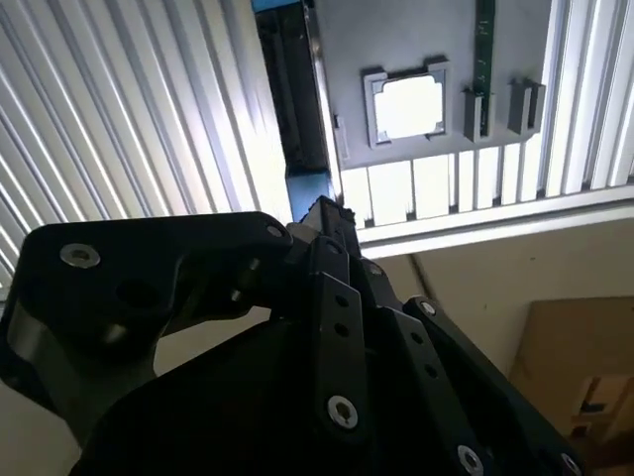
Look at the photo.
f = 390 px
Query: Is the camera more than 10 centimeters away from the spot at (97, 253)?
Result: No.
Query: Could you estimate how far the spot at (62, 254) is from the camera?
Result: I'd say 7.4 centimeters.
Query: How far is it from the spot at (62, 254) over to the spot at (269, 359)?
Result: Straight line: 4.5 centimeters.
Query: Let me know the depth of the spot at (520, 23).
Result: Around 27.5 centimeters.
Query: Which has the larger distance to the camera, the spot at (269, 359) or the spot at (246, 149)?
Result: The spot at (246, 149) is the more distant one.
